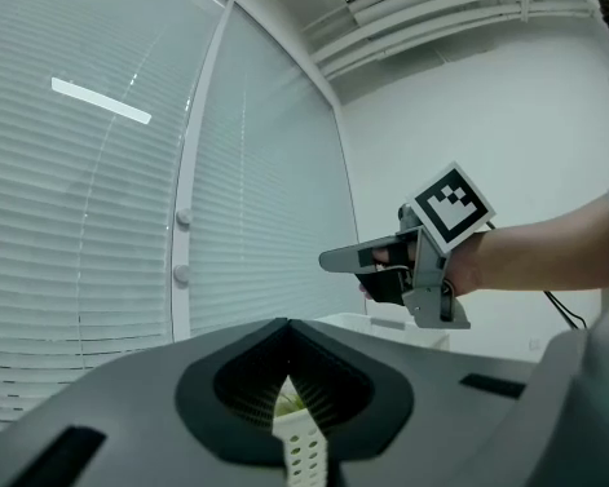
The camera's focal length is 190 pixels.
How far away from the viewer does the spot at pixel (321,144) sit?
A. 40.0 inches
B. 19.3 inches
A.
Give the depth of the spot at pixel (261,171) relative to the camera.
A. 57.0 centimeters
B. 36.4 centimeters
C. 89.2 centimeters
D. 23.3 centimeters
A.
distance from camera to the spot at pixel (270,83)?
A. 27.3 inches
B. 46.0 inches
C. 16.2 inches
A.
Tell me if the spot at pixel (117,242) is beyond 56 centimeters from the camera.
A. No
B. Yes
A.
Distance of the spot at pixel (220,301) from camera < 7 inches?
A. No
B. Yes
A.
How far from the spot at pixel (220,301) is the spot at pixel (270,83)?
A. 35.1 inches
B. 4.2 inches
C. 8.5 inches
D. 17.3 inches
A.
